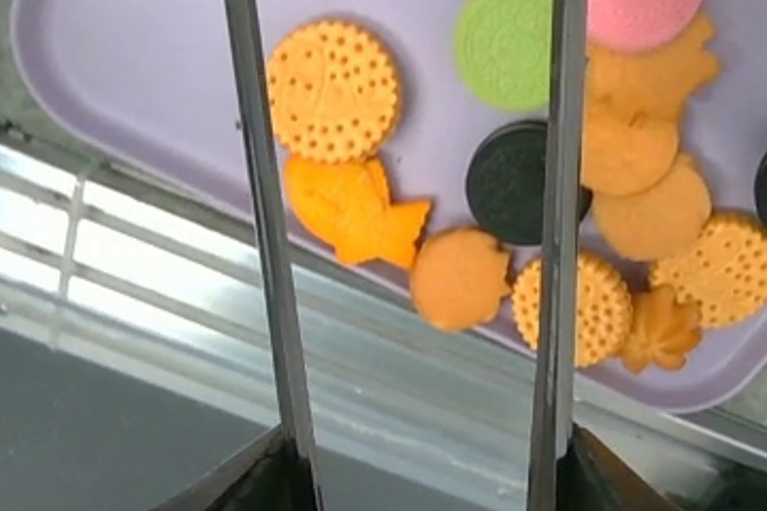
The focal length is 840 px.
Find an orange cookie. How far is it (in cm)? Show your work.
Location: (331, 71)
Edges: (326, 23), (342, 160)
Size in pixels = sqrt((342 - 326)^2 + (160 - 23)^2) = 138 px
Real size ≈ 4.5 cm
Distance = focal length * real size / size in pixels = 840 * 4.5 / 138 = 27.4 cm
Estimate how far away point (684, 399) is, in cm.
35.3
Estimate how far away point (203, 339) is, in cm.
36.8
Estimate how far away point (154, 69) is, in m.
0.302
